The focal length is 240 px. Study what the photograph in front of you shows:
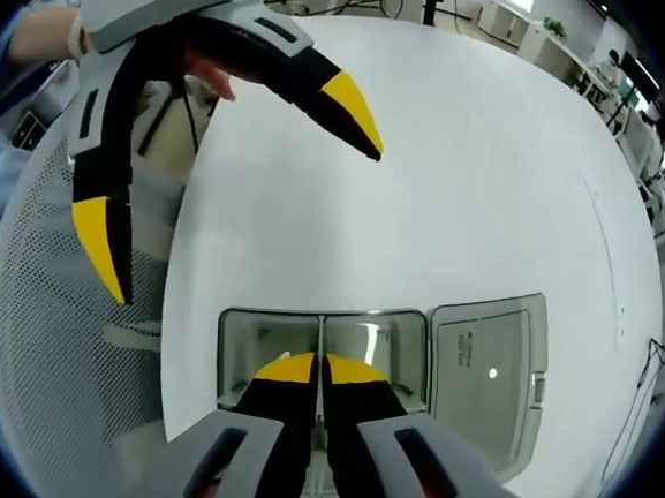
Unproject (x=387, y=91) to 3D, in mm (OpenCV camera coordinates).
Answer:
(71, -194, 251)

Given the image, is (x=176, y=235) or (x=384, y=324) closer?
(x=384, y=324)

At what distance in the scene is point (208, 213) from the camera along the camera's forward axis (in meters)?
0.20

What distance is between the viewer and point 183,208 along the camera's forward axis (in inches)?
7.79

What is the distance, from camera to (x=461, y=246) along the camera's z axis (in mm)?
185

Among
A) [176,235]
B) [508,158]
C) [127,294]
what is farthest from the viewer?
[508,158]

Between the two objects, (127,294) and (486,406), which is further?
(486,406)

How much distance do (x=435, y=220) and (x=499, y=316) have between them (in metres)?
0.10

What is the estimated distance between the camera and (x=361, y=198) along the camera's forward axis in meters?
0.20

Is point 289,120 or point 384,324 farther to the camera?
point 289,120

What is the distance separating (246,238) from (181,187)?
0.10 meters

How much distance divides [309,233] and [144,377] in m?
0.23

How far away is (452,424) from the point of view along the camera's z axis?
0.378 feet

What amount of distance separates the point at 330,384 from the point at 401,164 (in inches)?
7.65

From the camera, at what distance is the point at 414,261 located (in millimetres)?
181

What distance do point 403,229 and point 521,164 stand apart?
0.653 ft

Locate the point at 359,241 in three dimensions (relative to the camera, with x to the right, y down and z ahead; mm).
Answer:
(20, -6, 186)

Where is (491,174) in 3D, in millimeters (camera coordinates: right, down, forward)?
(170, -78, 211)

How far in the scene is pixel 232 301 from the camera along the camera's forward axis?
6.71 inches

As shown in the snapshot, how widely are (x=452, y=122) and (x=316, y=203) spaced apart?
0.20 m

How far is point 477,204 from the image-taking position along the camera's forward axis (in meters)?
0.20

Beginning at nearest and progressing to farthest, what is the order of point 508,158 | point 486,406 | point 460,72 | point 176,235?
1. point 486,406
2. point 176,235
3. point 508,158
4. point 460,72

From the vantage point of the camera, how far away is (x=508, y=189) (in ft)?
0.68
